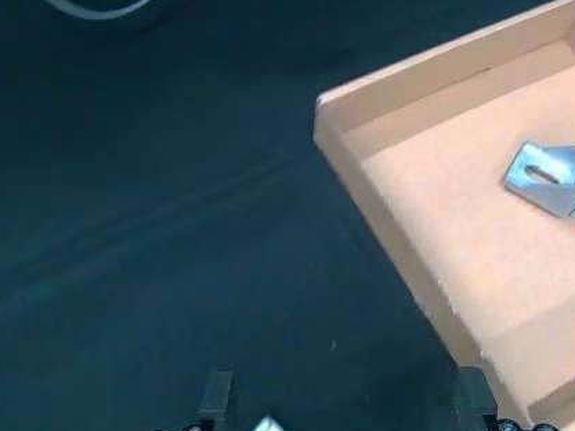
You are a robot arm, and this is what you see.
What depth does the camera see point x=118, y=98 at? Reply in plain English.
Depth: 33.0 cm.
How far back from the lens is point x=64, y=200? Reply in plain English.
30.1 cm or so.
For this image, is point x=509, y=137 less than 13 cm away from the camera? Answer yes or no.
no
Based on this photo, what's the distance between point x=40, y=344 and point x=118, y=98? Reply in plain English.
About 14.8 cm apart.
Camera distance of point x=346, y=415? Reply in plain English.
Estimated at 26.1 cm.
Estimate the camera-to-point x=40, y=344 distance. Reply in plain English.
Around 27.0 cm.
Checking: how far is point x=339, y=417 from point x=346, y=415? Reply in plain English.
About 0.4 cm.
